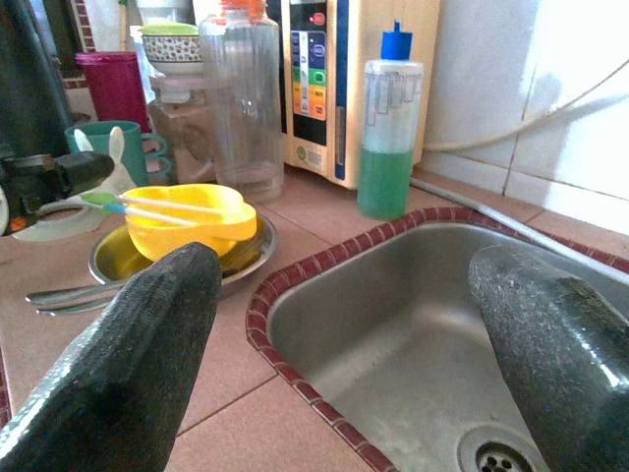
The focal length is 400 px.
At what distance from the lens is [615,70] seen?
397 mm

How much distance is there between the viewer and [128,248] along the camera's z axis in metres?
0.368

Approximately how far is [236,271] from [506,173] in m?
0.383

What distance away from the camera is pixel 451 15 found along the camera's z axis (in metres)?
0.508

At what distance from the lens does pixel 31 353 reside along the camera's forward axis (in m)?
0.277

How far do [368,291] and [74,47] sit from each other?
78.0cm

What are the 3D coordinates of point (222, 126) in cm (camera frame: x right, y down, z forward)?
(-10.9, -12.6, 47.1)

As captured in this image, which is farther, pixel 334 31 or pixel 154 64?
pixel 154 64

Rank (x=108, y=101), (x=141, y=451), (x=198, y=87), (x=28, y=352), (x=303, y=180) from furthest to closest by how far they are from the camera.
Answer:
(x=108, y=101) > (x=303, y=180) > (x=198, y=87) > (x=28, y=352) > (x=141, y=451)

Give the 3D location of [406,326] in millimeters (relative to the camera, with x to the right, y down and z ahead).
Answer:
(120, 123, 503)

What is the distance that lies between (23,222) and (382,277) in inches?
13.45

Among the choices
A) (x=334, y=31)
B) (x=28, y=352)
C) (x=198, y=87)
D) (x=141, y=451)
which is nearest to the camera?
(x=141, y=451)

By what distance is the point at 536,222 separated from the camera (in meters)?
0.458

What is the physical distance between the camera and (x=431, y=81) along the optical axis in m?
0.556

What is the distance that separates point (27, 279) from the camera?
1.174 feet

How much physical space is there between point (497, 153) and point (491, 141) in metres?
0.019

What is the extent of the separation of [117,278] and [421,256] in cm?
33.4

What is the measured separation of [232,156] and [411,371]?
33.7 centimetres

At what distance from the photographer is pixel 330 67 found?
0.447 meters

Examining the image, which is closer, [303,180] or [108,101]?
[303,180]

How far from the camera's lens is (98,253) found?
34.2 cm

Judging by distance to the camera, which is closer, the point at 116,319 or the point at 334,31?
the point at 116,319

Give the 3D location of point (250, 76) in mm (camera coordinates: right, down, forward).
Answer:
(-71, -174, 440)
